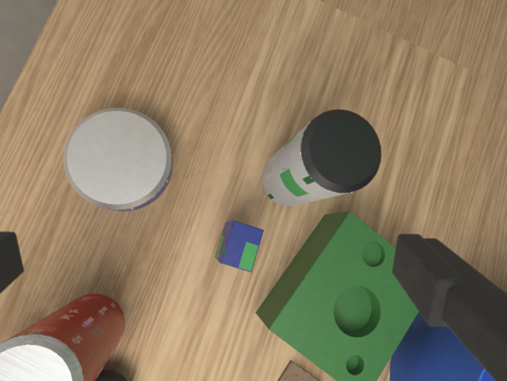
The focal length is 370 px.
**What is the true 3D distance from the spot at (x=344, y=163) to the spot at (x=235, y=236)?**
3.9 in

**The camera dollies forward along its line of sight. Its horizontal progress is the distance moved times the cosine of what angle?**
78 degrees

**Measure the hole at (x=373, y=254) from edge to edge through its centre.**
0.8 in

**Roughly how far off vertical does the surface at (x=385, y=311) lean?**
90 degrees

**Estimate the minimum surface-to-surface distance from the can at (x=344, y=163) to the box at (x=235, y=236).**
1.4 in

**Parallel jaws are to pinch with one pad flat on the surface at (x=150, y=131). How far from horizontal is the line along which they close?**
90 degrees

